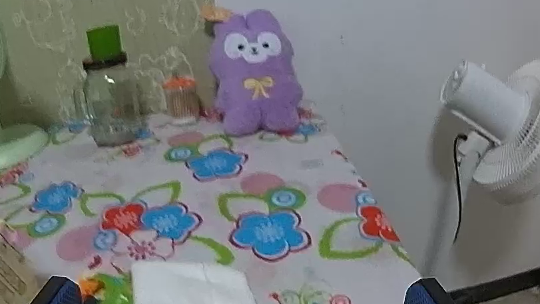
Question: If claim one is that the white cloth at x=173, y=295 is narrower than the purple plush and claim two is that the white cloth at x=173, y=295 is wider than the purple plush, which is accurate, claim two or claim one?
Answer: claim one

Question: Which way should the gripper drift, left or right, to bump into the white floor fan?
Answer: right

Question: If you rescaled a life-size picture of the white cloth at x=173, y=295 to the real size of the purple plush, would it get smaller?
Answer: no

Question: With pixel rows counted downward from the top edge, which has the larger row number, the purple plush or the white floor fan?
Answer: the white floor fan

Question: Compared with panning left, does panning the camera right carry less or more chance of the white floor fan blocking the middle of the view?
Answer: more

